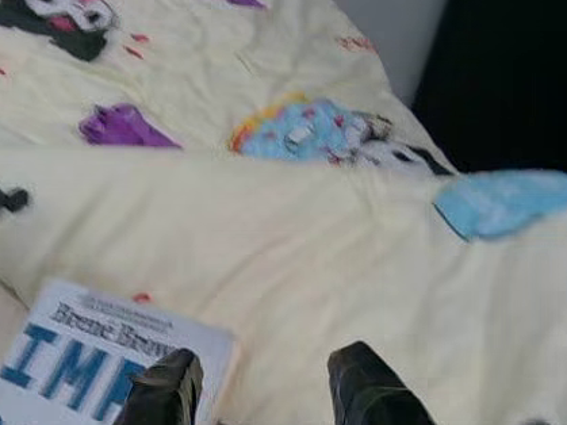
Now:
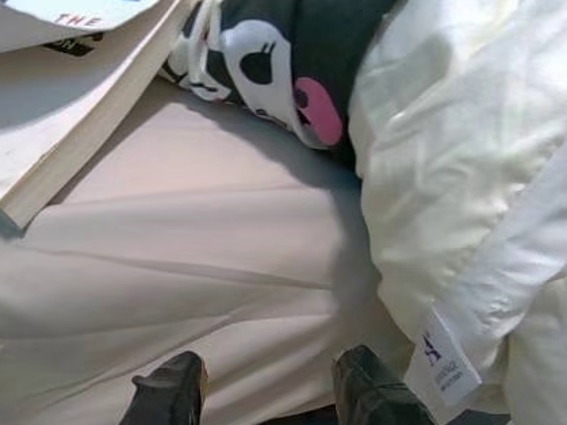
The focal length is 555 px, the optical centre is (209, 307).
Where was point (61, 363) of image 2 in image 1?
out of view
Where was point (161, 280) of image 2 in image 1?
out of view
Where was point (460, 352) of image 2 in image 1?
out of view
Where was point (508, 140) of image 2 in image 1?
out of view
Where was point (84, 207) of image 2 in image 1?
out of view
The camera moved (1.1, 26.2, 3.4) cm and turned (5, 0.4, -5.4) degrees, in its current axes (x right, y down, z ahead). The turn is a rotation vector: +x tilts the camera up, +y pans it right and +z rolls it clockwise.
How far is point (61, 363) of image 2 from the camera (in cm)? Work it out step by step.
Same point in image 1: out of view, so can't triangulate
Depth by eye: about 29.3 cm
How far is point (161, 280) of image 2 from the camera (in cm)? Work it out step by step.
Same point in image 1: out of view, so can't triangulate
Depth by eye: about 28.0 cm
